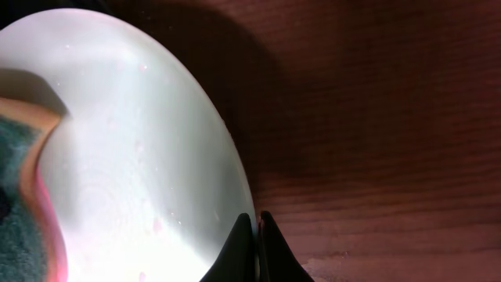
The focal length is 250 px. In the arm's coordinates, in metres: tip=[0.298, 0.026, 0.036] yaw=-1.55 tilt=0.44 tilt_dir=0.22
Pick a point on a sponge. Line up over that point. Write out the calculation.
Sponge: pixel (16, 195)
Going straight down, the gripper lands at: (256, 203)
Error right in the image ≈ -0.120 m
Error up in the image ≈ 0.006 m
Image right, in the arm's axes = (cos(yaw), sin(yaw)) = (cos(-1.55), sin(-1.55)) = (0.021, -1.000)
Image up, in the arm's axes = (-sin(yaw), cos(yaw)) = (1.000, 0.021)
Move = error right · image right + error up · image up = -0.120 · (0.021, -1.000) + 0.006 · (1.000, 0.021) = (0.003, 0.120) m
Target = tip + move = (0.298, 0.026) + (0.003, 0.120) = (0.301, 0.146) m
Length of the move = √(0.003² + 0.120²) = 0.120 m
Lined up already (within 0.02 m)? 0.120 ≥ 0.02, so no
